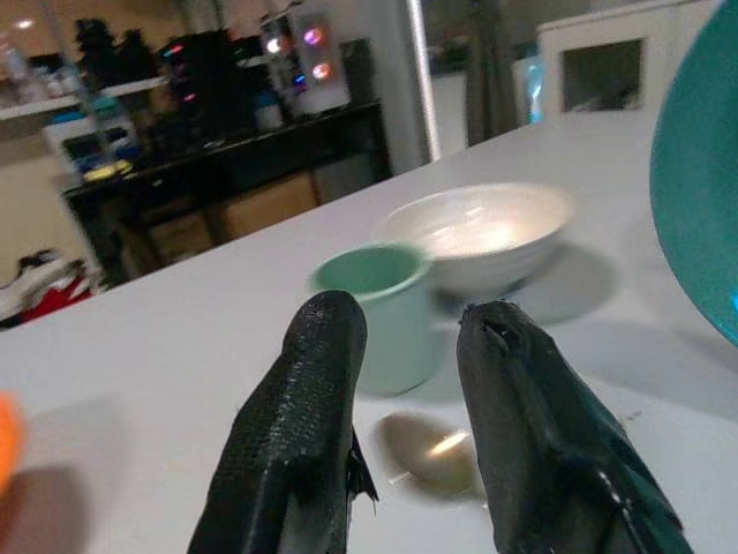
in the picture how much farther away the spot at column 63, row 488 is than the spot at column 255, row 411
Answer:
0.242 metres
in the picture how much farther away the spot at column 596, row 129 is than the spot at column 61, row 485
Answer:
0.534 metres
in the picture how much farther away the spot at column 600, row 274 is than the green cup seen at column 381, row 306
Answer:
0.114 metres
